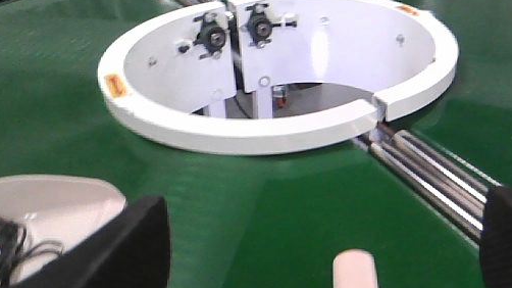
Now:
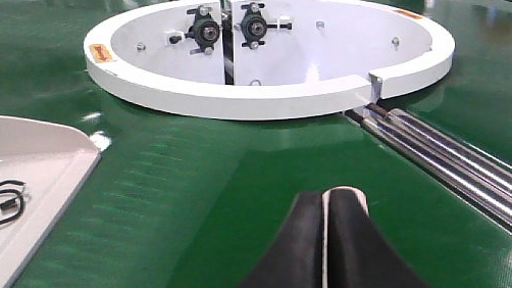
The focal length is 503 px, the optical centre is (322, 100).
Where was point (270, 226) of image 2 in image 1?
[288, 278]
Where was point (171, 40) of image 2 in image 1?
[180, 49]
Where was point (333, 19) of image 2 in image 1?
[337, 15]
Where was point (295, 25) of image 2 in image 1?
[299, 22]
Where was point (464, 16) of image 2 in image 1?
[468, 2]
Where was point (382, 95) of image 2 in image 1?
[388, 118]
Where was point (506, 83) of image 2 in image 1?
[508, 89]
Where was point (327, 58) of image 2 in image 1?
[333, 53]
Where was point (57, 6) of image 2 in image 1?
[65, 15]
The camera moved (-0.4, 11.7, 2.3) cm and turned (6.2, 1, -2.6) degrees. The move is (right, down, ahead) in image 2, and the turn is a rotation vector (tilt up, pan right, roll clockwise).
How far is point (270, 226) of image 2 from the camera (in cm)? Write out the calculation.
In image 1: (288, 278)
Lens distortion: small
With the camera's turn undone = (288, 278) rotated by (-6.2, -1, 2.6) degrees = (268, 340)
Shift in y = 340 − 226 = 114 px
Pixels from centre = 340 − 100 = 240 px
Depth = (focal length × move down − pixels from centre × move ahead) ÷ shift = (503 × 11.7 − 240 × 2.3) ÷ 114 = (5885.1 − 552) ÷ 114 = 5333.1 ÷ 114 = 46.8 cm
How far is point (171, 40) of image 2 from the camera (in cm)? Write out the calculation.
In image 1: (180, 49)
Lens distortion: small
With the camera's turn undone = (180, 49) rotated by (-6.2, -1, 2.6) degrees = (173, 97)
Shift in y = 97 − 40 = 57 px
Pixels from centre = 97 − 100 = -3 px
Depth = (focal length × move down − pixels from centre × move ahead) ÷ shift = (503 × 11.7 − (-3) × 2.3) ÷ 57 = (5885.1 − (-6.9)) ÷ 57 = 5892 ÷ 57 = 103.4 cm
